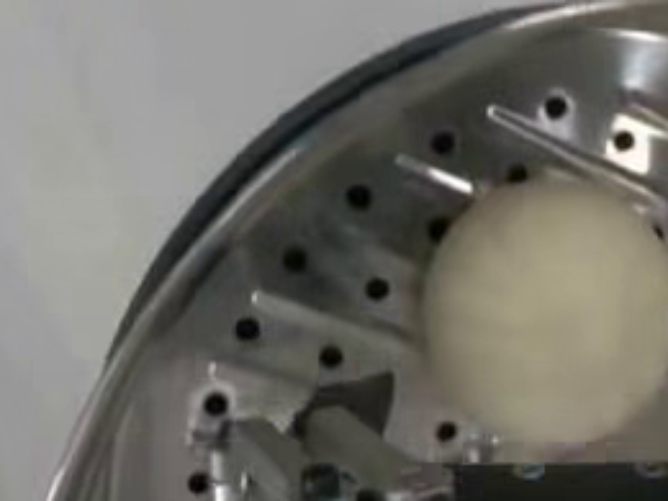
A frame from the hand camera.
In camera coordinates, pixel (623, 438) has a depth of 26.3 centimeters.
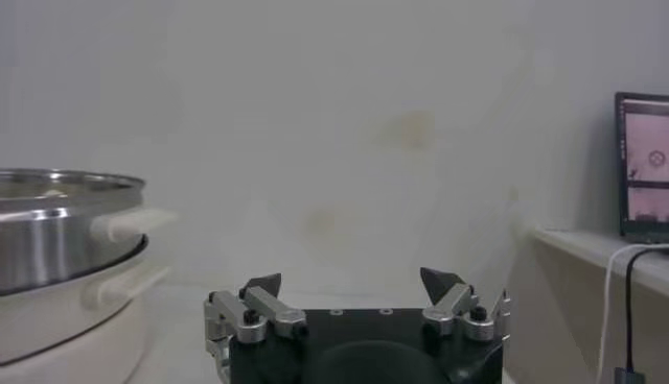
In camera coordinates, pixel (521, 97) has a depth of 62.5 centimeters.
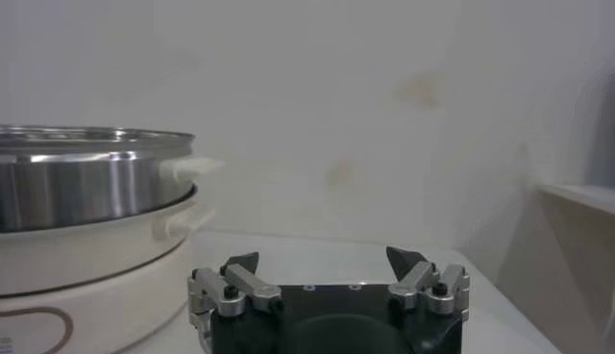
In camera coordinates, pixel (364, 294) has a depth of 15.5 centimeters.
